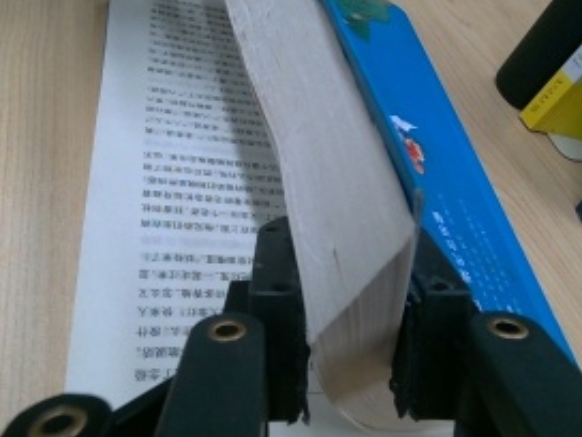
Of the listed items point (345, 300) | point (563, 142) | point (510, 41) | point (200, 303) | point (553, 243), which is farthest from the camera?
point (510, 41)

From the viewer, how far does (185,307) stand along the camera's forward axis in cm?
16.6

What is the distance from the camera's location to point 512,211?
0.250 meters

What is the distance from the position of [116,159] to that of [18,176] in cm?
3.7

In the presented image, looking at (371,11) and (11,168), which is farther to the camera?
(371,11)

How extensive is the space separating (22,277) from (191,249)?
5.8 centimetres

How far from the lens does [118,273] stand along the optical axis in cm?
16.7

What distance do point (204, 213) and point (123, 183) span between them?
0.035m

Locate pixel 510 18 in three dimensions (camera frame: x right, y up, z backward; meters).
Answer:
(0.191, 0.174, -0.401)

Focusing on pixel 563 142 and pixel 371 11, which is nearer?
pixel 371 11

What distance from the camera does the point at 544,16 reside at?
0.960 ft

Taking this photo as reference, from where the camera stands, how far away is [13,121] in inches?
7.57

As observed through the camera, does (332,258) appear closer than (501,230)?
Yes

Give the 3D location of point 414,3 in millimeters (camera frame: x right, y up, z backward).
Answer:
(96, 168, -362)

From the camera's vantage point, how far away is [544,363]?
62 millimetres

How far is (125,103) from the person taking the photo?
0.215 metres

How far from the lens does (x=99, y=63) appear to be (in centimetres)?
22.6

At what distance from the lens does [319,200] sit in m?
0.092

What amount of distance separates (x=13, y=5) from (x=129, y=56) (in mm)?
62

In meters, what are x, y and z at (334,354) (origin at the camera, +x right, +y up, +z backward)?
(0.008, -0.025, -0.085)

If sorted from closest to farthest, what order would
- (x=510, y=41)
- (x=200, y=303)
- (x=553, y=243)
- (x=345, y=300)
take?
(x=345, y=300), (x=200, y=303), (x=553, y=243), (x=510, y=41)

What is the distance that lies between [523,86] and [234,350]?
309 mm
